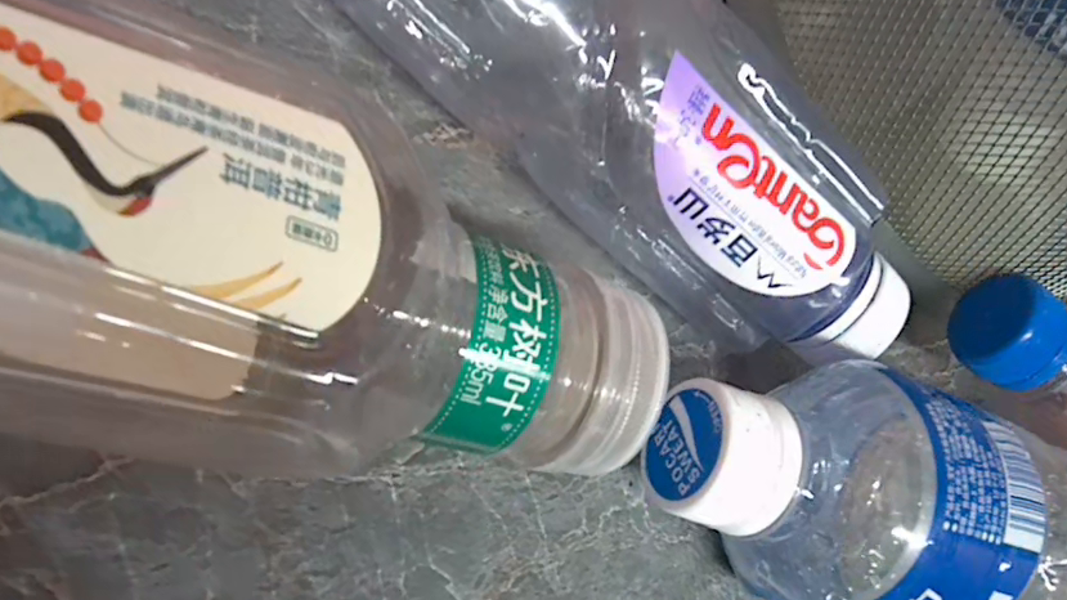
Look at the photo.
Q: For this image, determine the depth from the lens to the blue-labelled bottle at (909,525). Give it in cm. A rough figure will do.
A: 19 centimetres.
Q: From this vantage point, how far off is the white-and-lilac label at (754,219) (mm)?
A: Its depth is about 199 millimetres.
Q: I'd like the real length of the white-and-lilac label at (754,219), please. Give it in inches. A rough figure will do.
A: I make the white-and-lilac label at (754,219) about 2 inches.
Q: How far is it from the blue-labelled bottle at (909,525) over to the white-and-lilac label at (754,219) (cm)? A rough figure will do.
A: It's about 7 centimetres.
